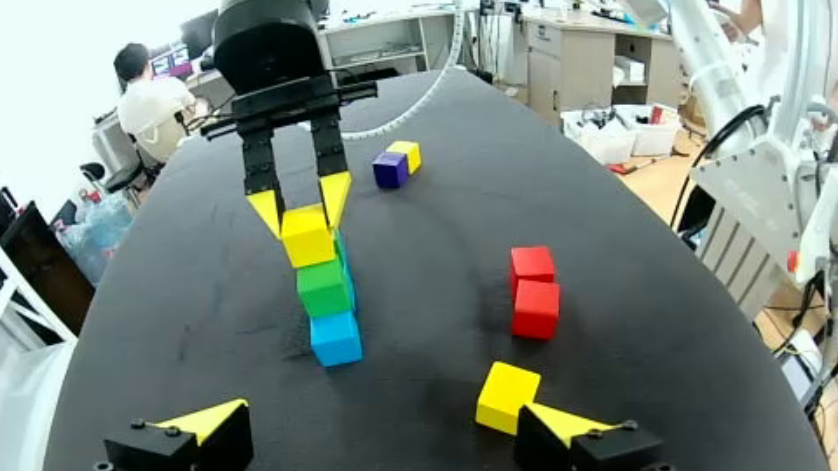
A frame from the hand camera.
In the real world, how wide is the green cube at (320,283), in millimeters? Roughly 33mm.
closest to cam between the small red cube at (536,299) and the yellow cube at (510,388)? The yellow cube sits closer.
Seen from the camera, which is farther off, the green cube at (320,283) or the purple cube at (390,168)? The purple cube is more distant.
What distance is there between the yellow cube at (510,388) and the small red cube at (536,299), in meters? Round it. Looks like 0.07m.
